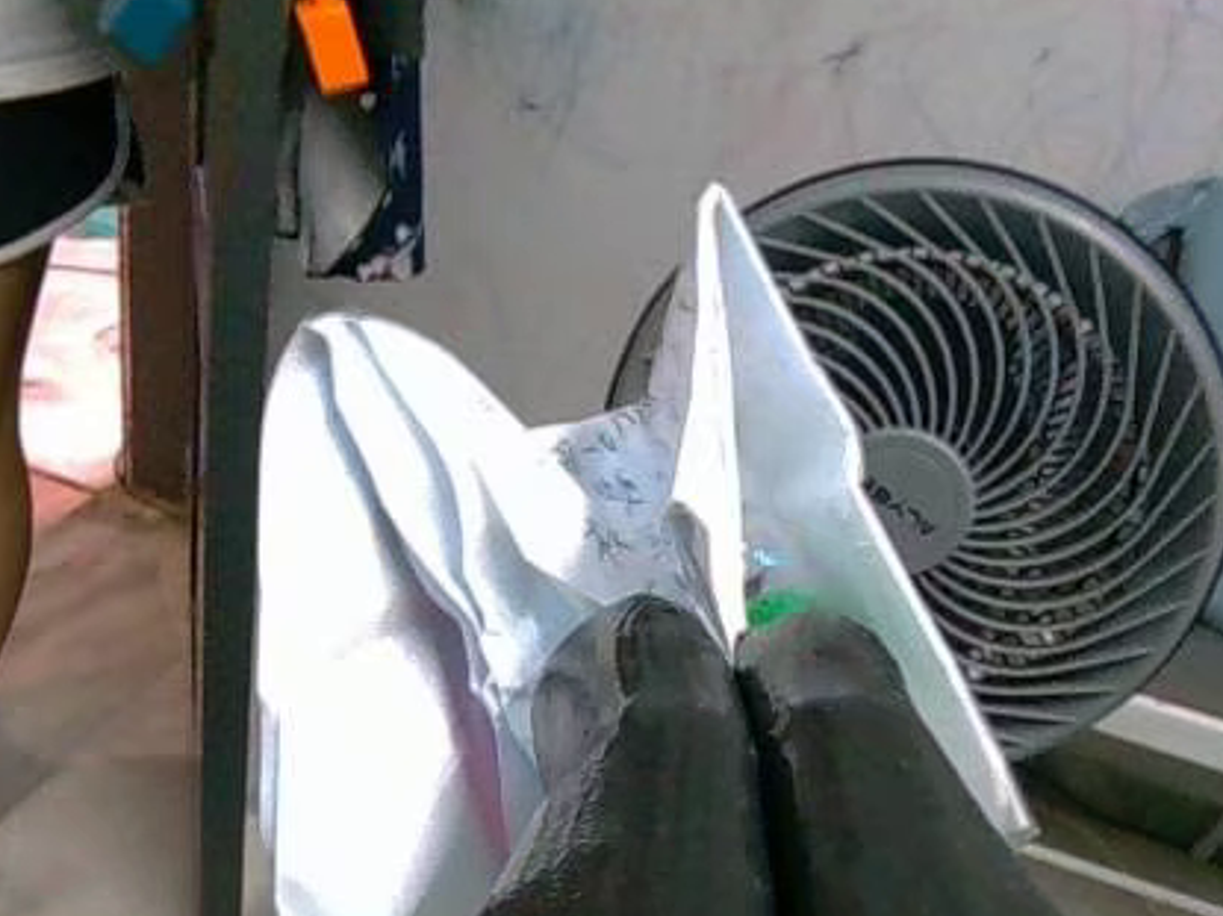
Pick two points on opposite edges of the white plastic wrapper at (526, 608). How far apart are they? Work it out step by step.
Real size ~ 6.4 cm
Opposite edges: (258, 683), (871, 513)
Size in pixels = sqrt((871 - 258)**2 + (683 - 513)**2) = 636 px
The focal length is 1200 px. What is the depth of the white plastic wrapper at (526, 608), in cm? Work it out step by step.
Distance = focal length * real size / size in pixels = 1200 * 6.4 / 636 = 12.1 cm
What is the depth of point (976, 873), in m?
0.064
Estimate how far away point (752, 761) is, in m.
0.078
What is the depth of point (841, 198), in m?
0.463
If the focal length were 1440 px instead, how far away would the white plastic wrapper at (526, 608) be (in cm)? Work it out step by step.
Distance = focal length * real size / size in pixels = 1440 * 6.4 / 636 = 14.5 cm
